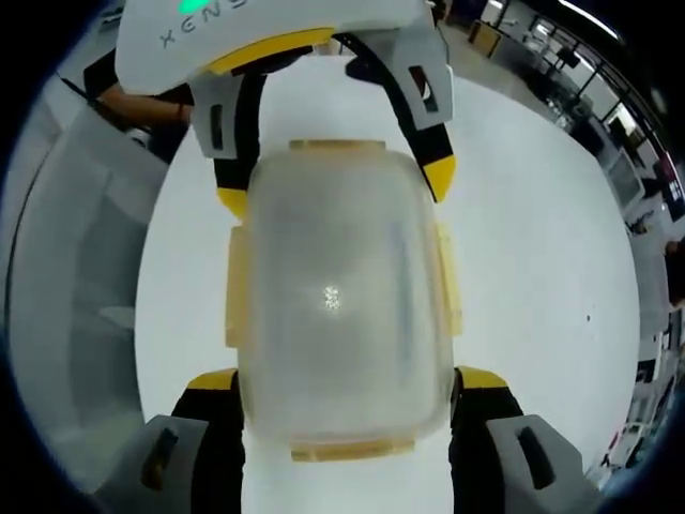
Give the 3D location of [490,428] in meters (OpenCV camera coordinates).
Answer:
(0.045, 0.052, 0.045)

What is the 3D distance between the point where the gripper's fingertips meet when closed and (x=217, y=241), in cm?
15.8

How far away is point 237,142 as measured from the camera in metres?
0.099

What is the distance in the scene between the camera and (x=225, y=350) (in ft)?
0.517

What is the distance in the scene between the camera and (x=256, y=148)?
115 mm

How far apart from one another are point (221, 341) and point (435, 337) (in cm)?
16.1

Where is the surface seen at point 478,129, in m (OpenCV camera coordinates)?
(0.203, -0.206, 0.258)

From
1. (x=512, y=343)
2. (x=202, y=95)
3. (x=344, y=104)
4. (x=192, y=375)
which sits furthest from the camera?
(x=344, y=104)

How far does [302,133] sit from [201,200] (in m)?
0.133

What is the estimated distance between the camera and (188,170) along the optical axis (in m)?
0.203

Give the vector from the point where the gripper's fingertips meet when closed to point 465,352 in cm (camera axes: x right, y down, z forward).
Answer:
(9.4, 2.4, 4.2)

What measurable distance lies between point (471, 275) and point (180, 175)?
13.18 inches

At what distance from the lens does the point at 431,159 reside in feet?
0.347

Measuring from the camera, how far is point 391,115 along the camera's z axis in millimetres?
243

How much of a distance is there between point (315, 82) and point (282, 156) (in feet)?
0.808

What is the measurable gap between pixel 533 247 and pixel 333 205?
25.0 cm

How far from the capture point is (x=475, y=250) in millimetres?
197

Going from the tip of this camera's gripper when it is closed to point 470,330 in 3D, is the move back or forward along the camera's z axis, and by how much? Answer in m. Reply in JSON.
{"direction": "forward", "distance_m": 0.048}

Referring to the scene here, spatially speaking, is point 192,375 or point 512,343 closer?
point 192,375

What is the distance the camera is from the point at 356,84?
0.263 meters

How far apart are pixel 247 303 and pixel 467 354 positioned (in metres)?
0.180

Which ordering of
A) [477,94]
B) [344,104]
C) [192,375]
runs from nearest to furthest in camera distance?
[192,375] → [344,104] → [477,94]

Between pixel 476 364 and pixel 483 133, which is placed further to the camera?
pixel 483 133

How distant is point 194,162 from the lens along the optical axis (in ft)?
0.677

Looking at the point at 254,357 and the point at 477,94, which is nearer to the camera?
the point at 254,357

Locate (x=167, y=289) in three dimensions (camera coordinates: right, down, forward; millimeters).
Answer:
(-170, 25, 166)

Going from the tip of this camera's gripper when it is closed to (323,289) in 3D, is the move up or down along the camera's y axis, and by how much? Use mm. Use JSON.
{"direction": "up", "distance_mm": 42}
